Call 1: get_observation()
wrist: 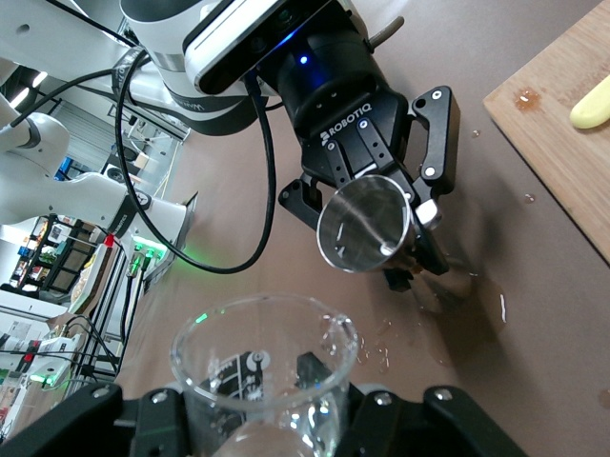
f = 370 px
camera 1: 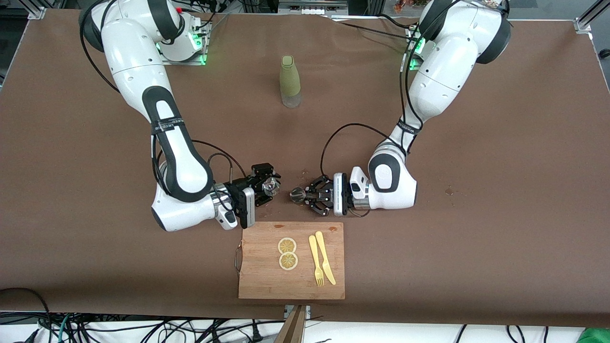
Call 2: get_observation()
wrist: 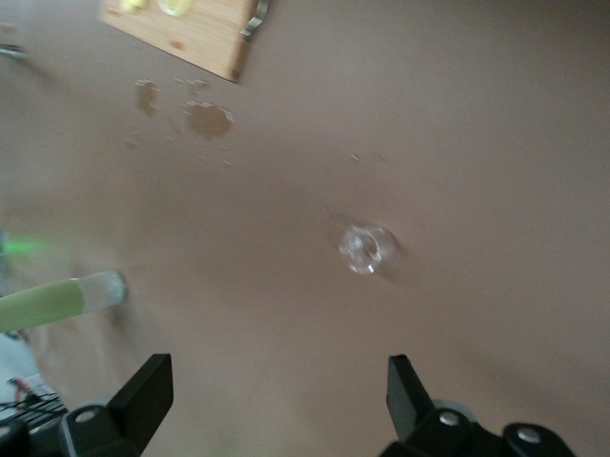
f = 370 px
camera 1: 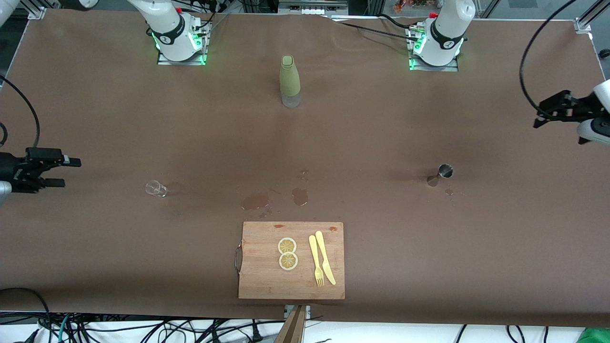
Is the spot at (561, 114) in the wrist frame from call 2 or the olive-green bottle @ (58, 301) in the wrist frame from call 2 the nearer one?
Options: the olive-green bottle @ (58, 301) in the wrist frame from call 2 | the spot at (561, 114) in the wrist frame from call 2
the spot at (561, 114) in the wrist frame from call 2
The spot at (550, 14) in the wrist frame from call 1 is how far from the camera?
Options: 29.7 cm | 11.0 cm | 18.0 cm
29.7 cm
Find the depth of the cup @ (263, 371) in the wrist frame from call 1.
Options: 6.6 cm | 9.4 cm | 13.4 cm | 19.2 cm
13.4 cm
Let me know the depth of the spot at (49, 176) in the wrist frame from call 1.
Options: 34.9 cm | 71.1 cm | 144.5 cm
71.1 cm
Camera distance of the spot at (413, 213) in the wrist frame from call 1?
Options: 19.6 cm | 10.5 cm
19.6 cm
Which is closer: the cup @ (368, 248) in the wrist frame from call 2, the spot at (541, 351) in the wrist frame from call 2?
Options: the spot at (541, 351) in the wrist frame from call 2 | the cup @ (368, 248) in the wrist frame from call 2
the spot at (541, 351) in the wrist frame from call 2
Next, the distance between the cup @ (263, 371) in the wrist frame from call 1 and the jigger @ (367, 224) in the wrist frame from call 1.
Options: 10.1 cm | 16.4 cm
10.1 cm
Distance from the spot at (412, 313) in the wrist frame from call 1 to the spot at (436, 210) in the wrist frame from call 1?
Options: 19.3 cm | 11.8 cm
11.8 cm
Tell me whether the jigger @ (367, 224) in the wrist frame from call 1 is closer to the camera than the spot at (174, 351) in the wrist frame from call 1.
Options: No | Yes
No
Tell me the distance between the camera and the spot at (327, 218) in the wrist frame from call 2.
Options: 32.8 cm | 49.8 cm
49.8 cm
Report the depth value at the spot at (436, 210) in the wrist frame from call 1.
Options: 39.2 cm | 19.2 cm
19.2 cm
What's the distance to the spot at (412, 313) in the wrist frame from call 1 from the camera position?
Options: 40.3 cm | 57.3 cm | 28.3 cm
28.3 cm
